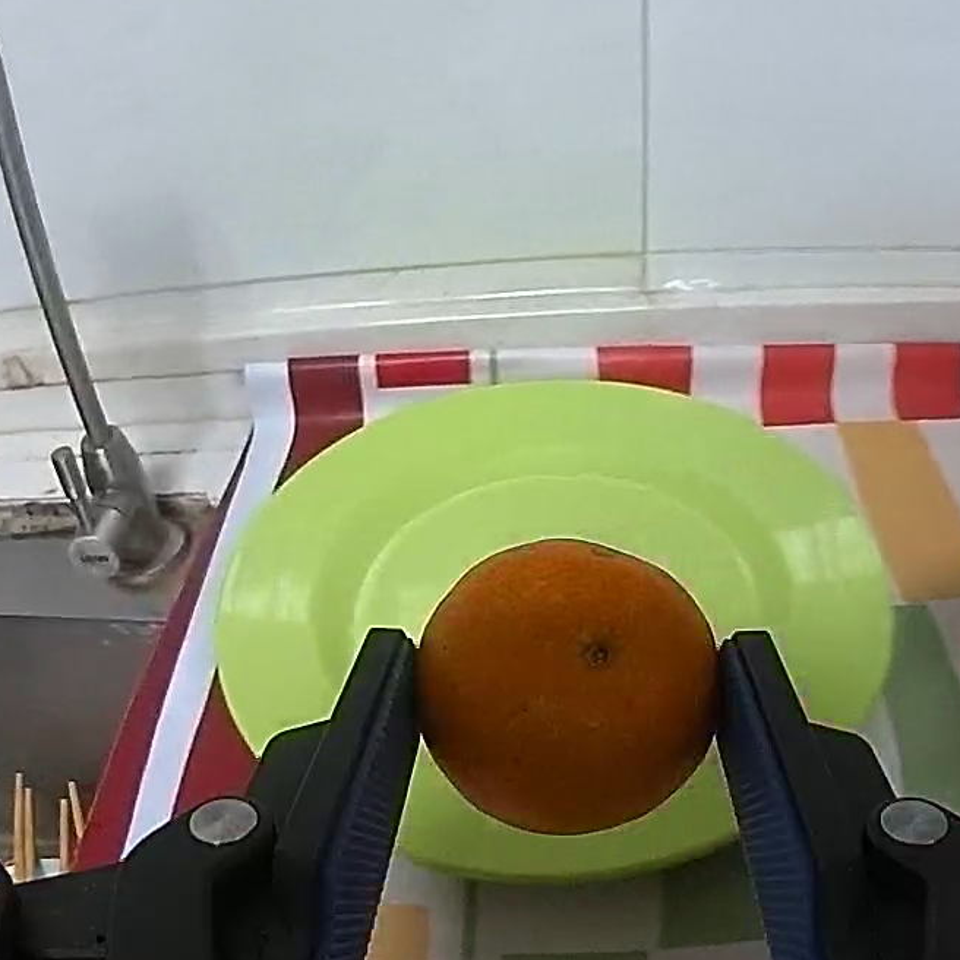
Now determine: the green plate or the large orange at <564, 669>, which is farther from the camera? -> The green plate.
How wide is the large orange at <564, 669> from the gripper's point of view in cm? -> 3.8cm.
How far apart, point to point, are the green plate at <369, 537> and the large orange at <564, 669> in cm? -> 22.4cm.
